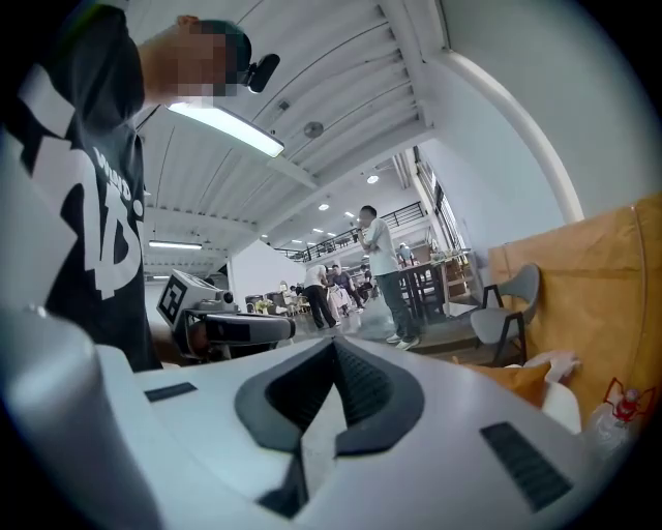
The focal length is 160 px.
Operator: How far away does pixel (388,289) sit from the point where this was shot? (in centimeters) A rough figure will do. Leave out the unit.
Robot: 163
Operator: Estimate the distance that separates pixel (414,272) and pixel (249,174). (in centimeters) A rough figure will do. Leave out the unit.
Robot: 287
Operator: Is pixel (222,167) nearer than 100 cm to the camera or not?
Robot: No
